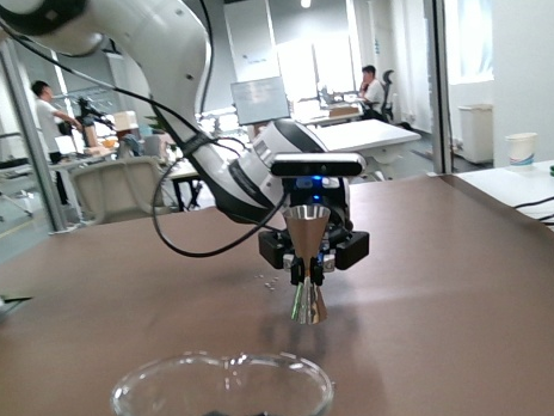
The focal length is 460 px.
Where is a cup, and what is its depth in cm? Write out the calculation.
Location: (519, 141)
Endpoints: (521, 134), (521, 166)
Size in the image = 166 − 134 = 32 px
Actual size ≈ 8.3 cm
Distance = focal length × actual size / size in the image = 460 × 8.3 / 32 = 119.3 cm
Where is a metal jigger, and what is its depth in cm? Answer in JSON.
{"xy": [305, 219], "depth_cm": 45.6}
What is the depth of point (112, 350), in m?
0.605
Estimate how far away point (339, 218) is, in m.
0.521
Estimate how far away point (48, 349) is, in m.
0.641
